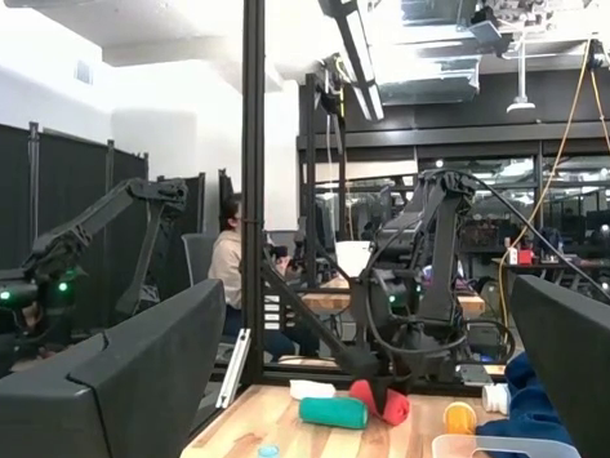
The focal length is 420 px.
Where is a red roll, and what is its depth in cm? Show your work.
Position in the image: (397, 405)
Opposite edges: (351, 386), (407, 415)
Size in pixels = sqrt((407 - 351)^2 + (415 - 386)^2) = 63 px
Physical size: about 9.9 cm
Depth = focal length * physical size / size in pixels = 420 * 9.9 / 63 = 66.0 cm
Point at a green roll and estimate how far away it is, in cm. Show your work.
Position in the image: (339, 412)
Opposite edges: (299, 413), (366, 413)
Size in pixels = 366 - 299 = 67 px
Physical size: about 10.0 cm
Depth = focal length * physical size / size in pixels = 420 * 10.0 / 67 = 62.7 cm
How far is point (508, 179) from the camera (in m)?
4.498
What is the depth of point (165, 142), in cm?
368.9
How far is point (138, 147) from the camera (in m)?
3.702
